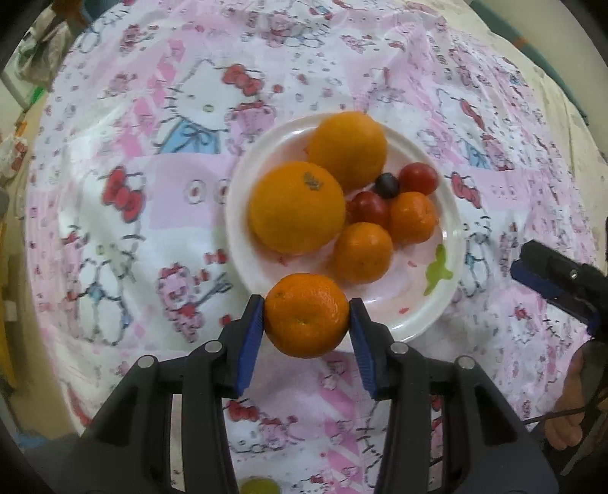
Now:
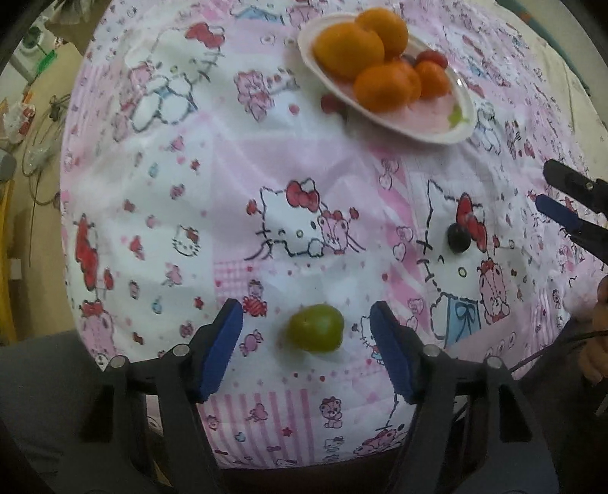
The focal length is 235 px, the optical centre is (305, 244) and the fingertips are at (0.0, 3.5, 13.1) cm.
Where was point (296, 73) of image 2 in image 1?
[228, 259]
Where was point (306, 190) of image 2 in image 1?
[245, 406]
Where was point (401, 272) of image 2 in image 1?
[339, 450]
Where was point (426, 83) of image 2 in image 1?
[405, 229]
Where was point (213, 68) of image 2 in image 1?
[134, 262]
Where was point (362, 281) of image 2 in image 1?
[301, 460]
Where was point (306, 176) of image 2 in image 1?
[244, 397]
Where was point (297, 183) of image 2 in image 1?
[236, 402]
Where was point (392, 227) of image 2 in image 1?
[331, 423]
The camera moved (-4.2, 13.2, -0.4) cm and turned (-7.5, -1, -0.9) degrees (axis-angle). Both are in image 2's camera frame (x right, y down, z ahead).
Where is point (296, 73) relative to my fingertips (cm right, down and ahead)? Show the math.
In image 1: (228, 259)
Lens distortion: too large to triangulate
Depth by eye ≈ 15.7 cm
Right of the camera ≈ -0.7 cm
Down from the camera ≈ -14.1 cm
From the fingertips = (right, down, depth) − fingertips = (-0.7, -14.1, 15.7) − (0.0, 3.5, 13.1) = (-0.7, -17.6, 2.6) cm
Between the fingers? no
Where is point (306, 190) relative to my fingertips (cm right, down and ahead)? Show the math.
In image 1: (245, 406)
Lens distortion: too large to triangulate
Depth by eye ≈ 15.2 cm
Right of the camera = (x − centre x) × depth ÷ focal length = (306 − 305) × 15.2 ÷ 235 = 0.1 cm
Down from the camera = (y − centre y) × depth ÷ focal length = (190 − 244) × 15.2 ÷ 235 = -3.5 cm
From the fingertips = (right, down, depth) − fingertips = (0.1, -3.5, 15.2) − (0.0, 3.5, 13.1) = (0.1, -7.0, 2.1) cm
Between the fingers? no
